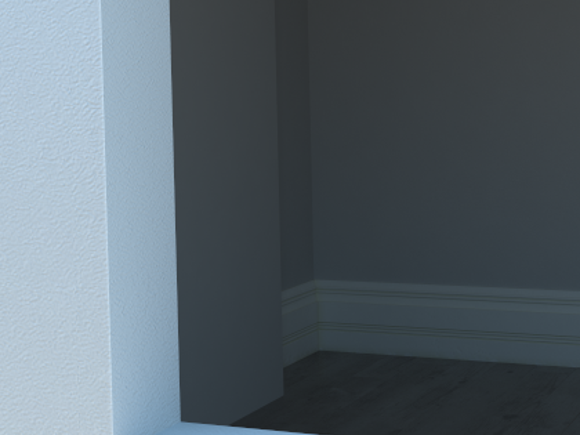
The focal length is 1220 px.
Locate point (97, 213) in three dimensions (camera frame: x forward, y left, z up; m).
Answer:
(1.97, 0.30, 0.01)

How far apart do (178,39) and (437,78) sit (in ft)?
5.76

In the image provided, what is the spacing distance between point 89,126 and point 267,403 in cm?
347

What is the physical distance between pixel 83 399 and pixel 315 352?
4.27 metres

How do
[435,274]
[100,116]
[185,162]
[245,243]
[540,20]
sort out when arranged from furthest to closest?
[435,274], [540,20], [245,243], [185,162], [100,116]

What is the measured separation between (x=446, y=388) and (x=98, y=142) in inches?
146

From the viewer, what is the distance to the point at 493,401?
518 centimetres

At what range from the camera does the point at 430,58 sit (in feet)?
19.4

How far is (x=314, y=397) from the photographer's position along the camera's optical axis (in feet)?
17.6

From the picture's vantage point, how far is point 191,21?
465 centimetres

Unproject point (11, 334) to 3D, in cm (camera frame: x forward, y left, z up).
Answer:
(207, 45, -19)

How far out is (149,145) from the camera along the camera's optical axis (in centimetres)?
207

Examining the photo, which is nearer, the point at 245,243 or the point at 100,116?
the point at 100,116

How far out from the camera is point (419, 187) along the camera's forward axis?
19.7 feet

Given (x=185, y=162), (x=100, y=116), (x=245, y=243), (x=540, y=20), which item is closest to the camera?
(x=100, y=116)

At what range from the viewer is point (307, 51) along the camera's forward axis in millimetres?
6189

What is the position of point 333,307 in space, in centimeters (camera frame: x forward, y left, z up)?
(625, -22, -45)

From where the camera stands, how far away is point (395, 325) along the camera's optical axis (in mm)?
6110

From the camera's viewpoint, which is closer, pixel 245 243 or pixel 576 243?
pixel 245 243

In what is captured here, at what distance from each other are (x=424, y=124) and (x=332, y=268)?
2.93 feet

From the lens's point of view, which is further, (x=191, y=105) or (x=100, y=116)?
(x=191, y=105)

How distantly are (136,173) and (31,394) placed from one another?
1.30 feet

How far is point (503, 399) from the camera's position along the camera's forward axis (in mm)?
5198
